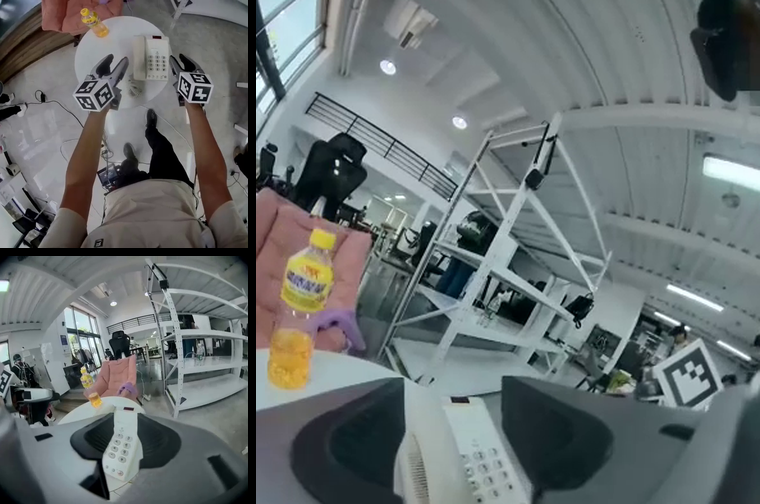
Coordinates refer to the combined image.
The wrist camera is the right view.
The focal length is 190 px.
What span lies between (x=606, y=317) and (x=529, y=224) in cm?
492.1

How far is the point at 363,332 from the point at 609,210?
3866mm

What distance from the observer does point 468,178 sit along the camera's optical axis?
1424mm

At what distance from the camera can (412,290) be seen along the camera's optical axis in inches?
48.65

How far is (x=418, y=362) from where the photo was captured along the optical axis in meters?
1.12

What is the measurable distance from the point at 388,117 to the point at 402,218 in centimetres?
363.6

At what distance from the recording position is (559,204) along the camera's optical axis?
6.141ft

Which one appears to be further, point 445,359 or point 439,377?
point 445,359

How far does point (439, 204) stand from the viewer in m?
7.06

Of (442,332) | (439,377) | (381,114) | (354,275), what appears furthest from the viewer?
(381,114)

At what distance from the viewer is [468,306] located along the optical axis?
916mm

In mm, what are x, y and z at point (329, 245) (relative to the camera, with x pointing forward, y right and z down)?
(168, -208, -16)

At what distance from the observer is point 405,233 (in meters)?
5.68

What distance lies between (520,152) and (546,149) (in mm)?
367

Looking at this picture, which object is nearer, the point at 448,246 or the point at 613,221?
the point at 448,246

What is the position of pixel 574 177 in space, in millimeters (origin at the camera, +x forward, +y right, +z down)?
(1405, 491, -534)

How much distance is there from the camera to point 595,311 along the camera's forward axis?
5.39 meters
